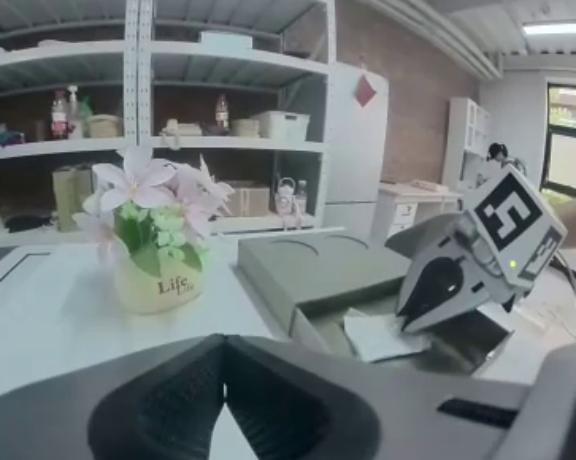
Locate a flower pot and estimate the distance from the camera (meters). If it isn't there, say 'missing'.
(x=154, y=284), 0.243 meters

